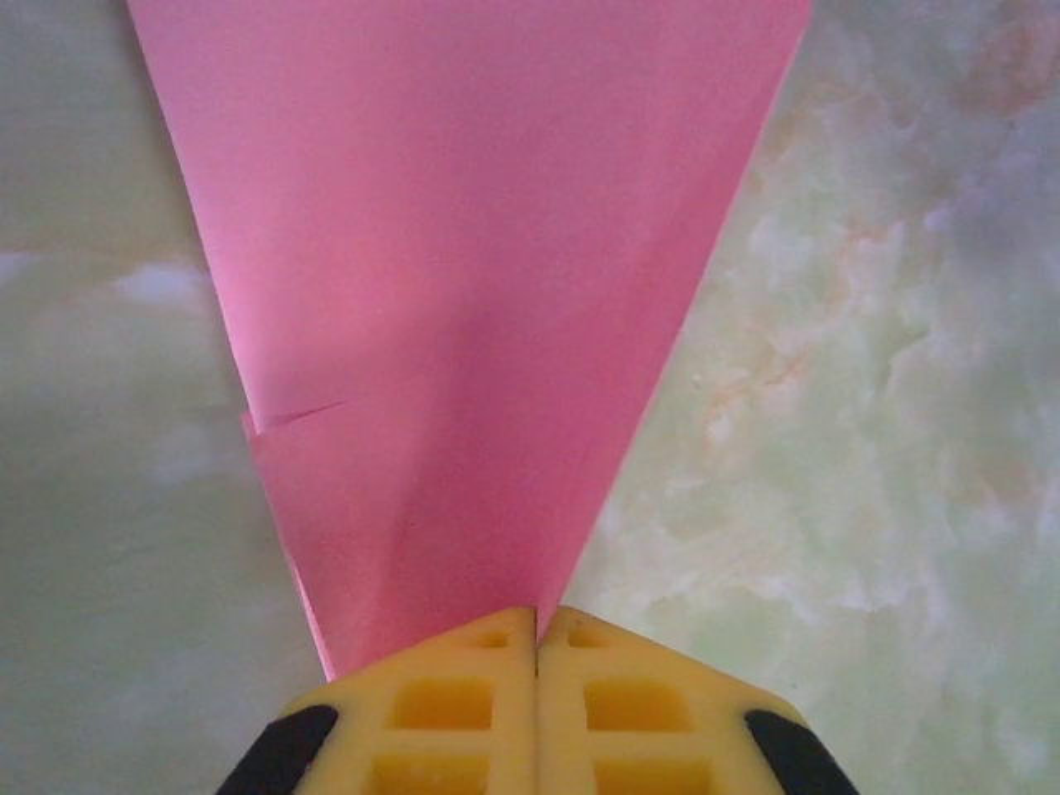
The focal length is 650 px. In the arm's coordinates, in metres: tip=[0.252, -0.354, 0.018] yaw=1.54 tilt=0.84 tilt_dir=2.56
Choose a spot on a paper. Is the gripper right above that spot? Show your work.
Paper: pixel (461, 202)
Spot straight below the gripper: (524, 597)
Error right in the picture ≈ -0.014 m
Error up in the picture ≈ 0.060 m
Picture right, in the arm's axes = (cos(yaw), sin(yaw)) = (cos(1.54), sin(1.54)) = (0.031, 1.000)
Picture up, in the arm's axes = (-sin(yaw), cos(yaw)) = (-1.000, 0.031)
Move = error right * picture right + error up * picture up = -0.014 * (0.031, 1.000) + 0.060 * (-1.000, 0.031) = (-0.060, -0.012) m
Goal = tip + move = (0.252, -0.354) + (-0.060, -0.012) = (0.192, -0.366) m
Distance to move = sqrt((-0.060)^2 + (-0.012)^2) = 0.061 m
Lined up (within 0.02 m)? 0.061 >= 0.02, so no
